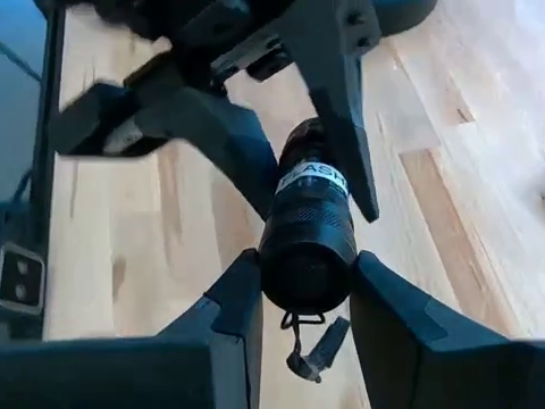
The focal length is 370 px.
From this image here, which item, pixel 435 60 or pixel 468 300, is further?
pixel 435 60

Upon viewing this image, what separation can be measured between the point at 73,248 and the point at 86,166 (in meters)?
0.08

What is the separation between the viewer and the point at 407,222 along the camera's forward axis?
0.29 metres

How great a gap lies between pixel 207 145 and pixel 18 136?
30.5cm

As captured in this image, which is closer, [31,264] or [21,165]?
[31,264]

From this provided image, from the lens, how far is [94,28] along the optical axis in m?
0.42

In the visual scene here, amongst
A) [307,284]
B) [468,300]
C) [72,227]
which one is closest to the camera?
[307,284]

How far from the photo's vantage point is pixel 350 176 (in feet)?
0.45

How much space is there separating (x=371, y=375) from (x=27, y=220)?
32.9cm

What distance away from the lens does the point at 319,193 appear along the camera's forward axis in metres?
0.11

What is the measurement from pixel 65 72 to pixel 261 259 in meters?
0.40

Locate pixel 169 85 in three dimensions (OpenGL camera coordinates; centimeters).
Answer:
(-4.0, 4.6, -14.4)

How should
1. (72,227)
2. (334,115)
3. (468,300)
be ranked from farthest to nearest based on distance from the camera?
(72,227) → (468,300) → (334,115)

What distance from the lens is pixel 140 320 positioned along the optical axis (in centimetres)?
27.9

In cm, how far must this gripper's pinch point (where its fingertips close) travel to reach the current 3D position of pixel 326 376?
18.4

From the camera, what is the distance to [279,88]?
35.7cm

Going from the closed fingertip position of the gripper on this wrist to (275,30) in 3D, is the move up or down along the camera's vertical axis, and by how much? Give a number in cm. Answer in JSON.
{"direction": "up", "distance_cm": 7.7}

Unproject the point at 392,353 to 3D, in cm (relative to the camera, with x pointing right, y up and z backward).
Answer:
(2.2, -2.8, -6.7)

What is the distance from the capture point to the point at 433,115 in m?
0.33

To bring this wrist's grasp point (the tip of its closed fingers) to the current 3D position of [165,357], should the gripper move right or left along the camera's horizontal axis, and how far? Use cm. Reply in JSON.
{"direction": "left", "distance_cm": 2.3}

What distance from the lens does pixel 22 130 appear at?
14.21 inches

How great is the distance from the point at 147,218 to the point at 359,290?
0.27 m

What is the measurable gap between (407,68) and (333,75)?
10.76 inches

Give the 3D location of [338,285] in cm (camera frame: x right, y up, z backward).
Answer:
(1.7, -2.0, -9.2)

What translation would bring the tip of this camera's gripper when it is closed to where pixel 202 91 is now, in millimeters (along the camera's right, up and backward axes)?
(-40, 63, -37)

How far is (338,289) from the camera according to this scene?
0.09m

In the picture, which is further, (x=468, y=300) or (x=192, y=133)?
(x=468, y=300)
